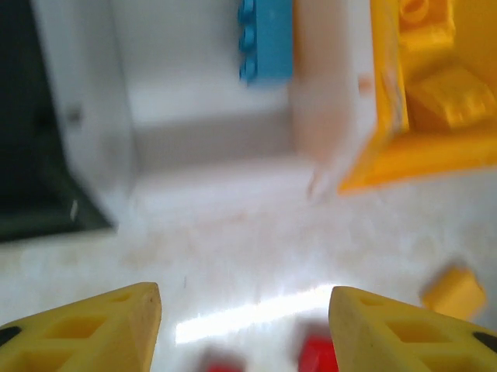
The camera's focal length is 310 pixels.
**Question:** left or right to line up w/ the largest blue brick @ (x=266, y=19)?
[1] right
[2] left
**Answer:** 1

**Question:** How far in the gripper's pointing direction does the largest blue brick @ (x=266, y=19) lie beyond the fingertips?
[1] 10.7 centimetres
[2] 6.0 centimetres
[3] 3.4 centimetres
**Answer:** 1

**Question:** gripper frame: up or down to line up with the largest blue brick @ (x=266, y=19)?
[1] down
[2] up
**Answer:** 2

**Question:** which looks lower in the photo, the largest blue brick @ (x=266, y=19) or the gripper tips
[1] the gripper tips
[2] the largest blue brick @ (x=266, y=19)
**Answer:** 1

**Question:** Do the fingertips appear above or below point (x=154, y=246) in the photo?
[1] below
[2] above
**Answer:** 1

